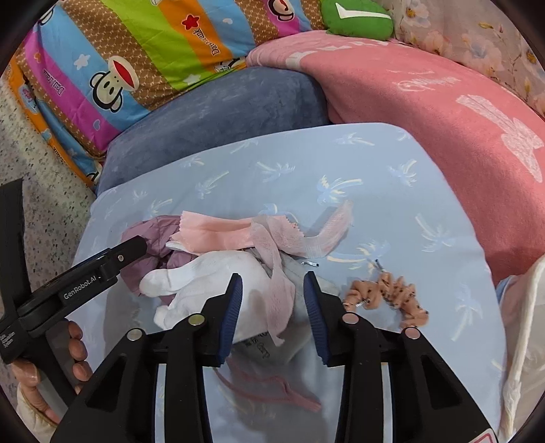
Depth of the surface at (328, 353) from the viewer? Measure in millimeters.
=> 65 millimeters.
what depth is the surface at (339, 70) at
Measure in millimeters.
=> 370 millimeters.
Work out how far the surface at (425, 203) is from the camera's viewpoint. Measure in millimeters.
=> 184 millimeters.
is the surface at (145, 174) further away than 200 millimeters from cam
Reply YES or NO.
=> YES.
